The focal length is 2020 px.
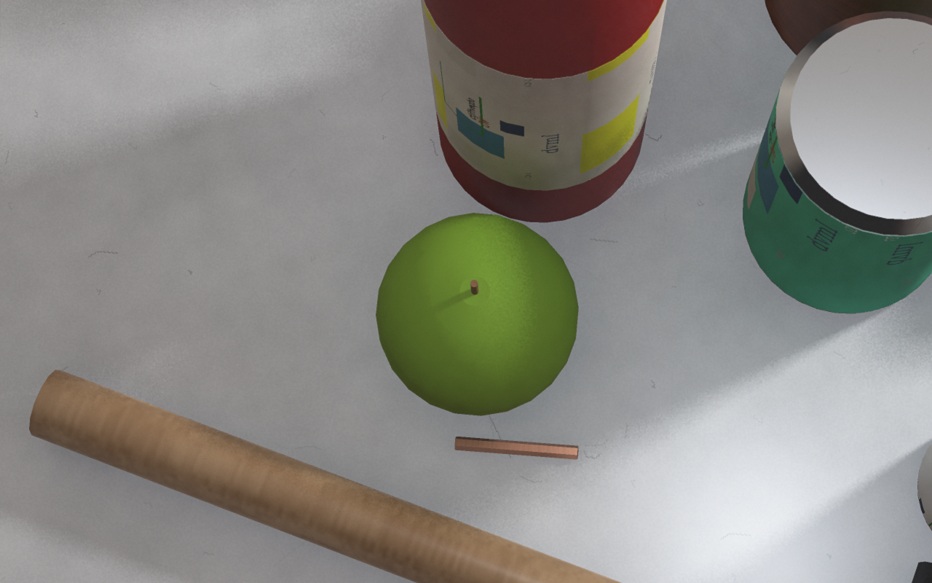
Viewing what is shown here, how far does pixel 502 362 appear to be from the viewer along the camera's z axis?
666 mm

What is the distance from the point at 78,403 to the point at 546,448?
0.538 ft

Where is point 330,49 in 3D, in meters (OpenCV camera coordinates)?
(-0.051, -0.090, 0.756)

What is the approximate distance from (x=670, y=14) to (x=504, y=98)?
163 mm

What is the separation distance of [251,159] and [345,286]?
60 mm

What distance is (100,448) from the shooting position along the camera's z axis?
699 mm

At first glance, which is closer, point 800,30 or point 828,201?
point 828,201

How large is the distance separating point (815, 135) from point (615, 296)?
4.98 inches

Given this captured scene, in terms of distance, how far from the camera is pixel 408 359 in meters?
0.675

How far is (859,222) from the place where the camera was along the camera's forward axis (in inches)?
24.48

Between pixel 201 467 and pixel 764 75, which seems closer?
pixel 201 467

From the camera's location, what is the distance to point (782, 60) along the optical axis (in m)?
0.749

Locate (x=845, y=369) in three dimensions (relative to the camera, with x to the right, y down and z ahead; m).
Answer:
(0.136, 0.028, 0.720)

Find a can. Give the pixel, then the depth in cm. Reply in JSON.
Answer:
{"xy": [848, 167], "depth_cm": 62.3}

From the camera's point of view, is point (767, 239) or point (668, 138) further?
point (668, 138)

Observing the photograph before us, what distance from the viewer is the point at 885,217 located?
0.619m

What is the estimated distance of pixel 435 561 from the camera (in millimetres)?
683

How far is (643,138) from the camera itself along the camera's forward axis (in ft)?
2.439
